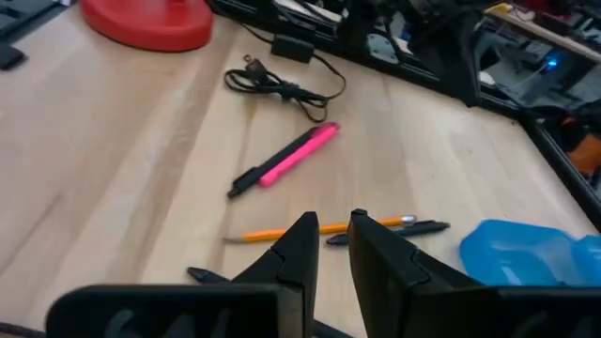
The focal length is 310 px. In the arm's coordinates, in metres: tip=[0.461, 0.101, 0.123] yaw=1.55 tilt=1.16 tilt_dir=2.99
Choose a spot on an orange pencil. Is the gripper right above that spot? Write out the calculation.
Orange pencil: pixel (266, 235)
Spot straight below the gripper: (259, 331)
Offset right in the picture: about -0.002 m
Offset up in the picture: about 0.068 m
Picture right, in the arm's axes = (cos(yaw), sin(yaw)) = (cos(1.55), sin(1.55)) = (0.021, 1.000)
Picture up, in the arm's axes = (-sin(yaw), cos(yaw)) = (-1.000, 0.021)
Move = offset right * picture right + offset up * picture up = -0.002 * (0.021, 1.000) + 0.068 * (-1.000, 0.021) = (-0.068, -0.001) m
New position = tip + move = (0.461, 0.101) + (-0.068, -0.001) = (0.393, 0.100) m
Length of the move = sqrt((-0.068)^2 + (-0.001)^2) = 0.068 m
Lined up (within 0.02 m)? 0.068 >= 0.02, so no
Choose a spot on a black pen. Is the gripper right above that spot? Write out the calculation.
Black pen: pixel (424, 226)
Spot straight below the gripper: (259, 331)
Offset right in the picture: about 0.152 m
Offset up in the picture: about 0.107 m
Picture right, in the arm's axes = (cos(yaw), sin(yaw)) = (cos(1.55), sin(1.55)) = (0.021, 1.000)
Picture up, in the arm's axes = (-sin(yaw), cos(yaw)) = (-1.000, 0.021)
Move = offset right * picture right + offset up * picture up = 0.152 * (0.021, 1.000) + 0.107 * (-1.000, 0.021) = (-0.104, 0.154) m
New position = tip + move = (0.461, 0.101) + (-0.104, 0.154) = (0.357, 0.255) m
Length of the move = sqrt((-0.104)^2 + 0.154^2) = 0.186 m
Lined up (within 0.02 m)? 0.186 >= 0.02, so no
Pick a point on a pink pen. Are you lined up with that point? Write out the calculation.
Pink pen: pixel (326, 131)
Spot straight below the gripper: (259, 331)
Offset right in the picture: about 0.051 m
Offset up in the picture: about 0.205 m
Picture right, in the arm's axes = (cos(yaw), sin(yaw)) = (cos(1.55), sin(1.55)) = (0.021, 1.000)
Picture up, in the arm's axes = (-sin(yaw), cos(yaw)) = (-1.000, 0.021)
Move = offset right * picture right + offset up * picture up = 0.051 * (0.021, 1.000) + 0.205 * (-1.000, 0.021) = (-0.204, 0.055) m
New position = tip + move = (0.461, 0.101) + (-0.204, 0.055) = (0.257, 0.156) m
Length of the move = sqrt((-0.204)^2 + 0.055^2) = 0.211 m
Lined up (within 0.02 m)? 0.211 >= 0.02, so no
